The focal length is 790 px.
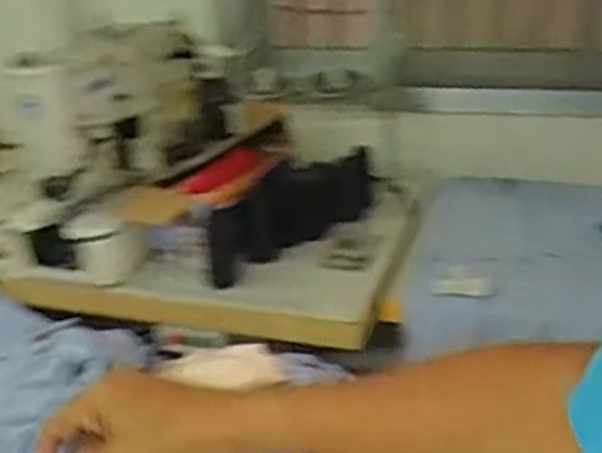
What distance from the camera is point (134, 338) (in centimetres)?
117.6

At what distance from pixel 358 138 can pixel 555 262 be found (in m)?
0.663

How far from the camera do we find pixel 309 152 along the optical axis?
1822mm

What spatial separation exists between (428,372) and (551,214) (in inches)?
39.09

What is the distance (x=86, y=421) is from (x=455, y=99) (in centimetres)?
136.3

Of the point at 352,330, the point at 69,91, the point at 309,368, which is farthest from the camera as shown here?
the point at 69,91

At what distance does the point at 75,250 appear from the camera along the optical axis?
4.039 feet

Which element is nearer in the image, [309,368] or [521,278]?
[309,368]

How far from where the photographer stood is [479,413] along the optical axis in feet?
1.223

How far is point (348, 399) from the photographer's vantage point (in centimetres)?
39.5

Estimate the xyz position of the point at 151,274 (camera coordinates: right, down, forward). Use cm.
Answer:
(-24.1, 7.7, 126.4)

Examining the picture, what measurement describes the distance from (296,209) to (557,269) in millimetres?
430

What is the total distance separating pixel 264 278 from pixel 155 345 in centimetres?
20.3

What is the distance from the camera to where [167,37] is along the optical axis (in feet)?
4.386

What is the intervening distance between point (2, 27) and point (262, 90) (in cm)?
50.6

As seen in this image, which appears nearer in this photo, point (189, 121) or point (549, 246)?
point (549, 246)

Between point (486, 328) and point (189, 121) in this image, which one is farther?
point (189, 121)

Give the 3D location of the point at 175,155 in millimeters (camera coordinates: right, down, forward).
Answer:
(-230, -129, 1435)

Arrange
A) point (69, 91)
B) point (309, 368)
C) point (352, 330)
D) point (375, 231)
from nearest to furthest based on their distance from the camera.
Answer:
point (309, 368) → point (352, 330) → point (69, 91) → point (375, 231)

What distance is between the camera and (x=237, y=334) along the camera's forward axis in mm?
1207

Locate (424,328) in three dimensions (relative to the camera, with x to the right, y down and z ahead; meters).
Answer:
(0.187, 0.154, 1.192)

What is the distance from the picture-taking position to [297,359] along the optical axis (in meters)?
1.034

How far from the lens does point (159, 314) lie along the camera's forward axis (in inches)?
48.14
